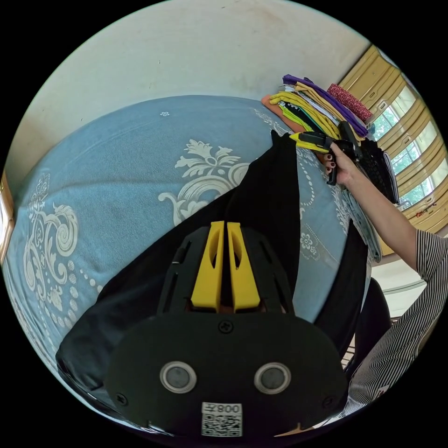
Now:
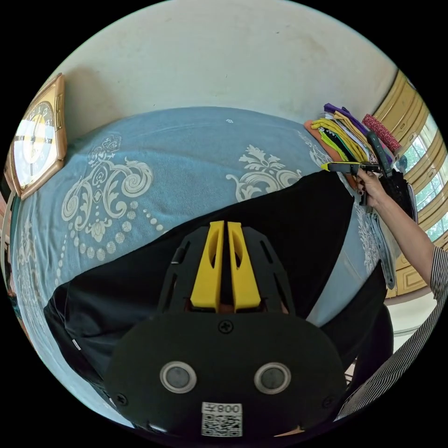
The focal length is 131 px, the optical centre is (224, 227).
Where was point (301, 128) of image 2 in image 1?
[258, 105]
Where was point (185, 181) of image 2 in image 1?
[110, 221]
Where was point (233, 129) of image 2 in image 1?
[169, 124]
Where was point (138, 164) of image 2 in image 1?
[64, 209]
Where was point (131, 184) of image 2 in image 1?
[63, 239]
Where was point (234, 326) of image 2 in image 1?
on the gripper
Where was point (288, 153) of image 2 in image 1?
[242, 139]
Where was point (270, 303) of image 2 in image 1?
on the gripper
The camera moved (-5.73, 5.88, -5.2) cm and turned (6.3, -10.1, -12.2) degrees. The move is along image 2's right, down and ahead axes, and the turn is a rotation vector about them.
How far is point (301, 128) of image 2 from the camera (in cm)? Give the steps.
In image 1: (258, 105)
Lens distortion: too large to triangulate
Depth ~ 48.4 cm
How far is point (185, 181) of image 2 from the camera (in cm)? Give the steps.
In image 1: (110, 221)
Lens distortion: too large to triangulate
Depth ~ 21.9 cm
